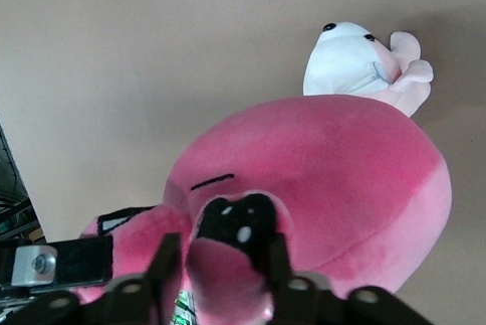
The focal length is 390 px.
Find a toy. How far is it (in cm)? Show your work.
Pixel: (349, 63)
Edges: (311, 54), (431, 79)
Size in the image = sqrt((431 - 311)^2 + (79 - 54)^2) = 123 px
Actual size ≈ 11.8 cm
Distance from the camera = focal length * actual size / size in the image = 390 * 11.8 / 123 = 37.4 cm
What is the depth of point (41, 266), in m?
0.197
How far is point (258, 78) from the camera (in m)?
0.644
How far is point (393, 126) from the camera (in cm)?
20.3
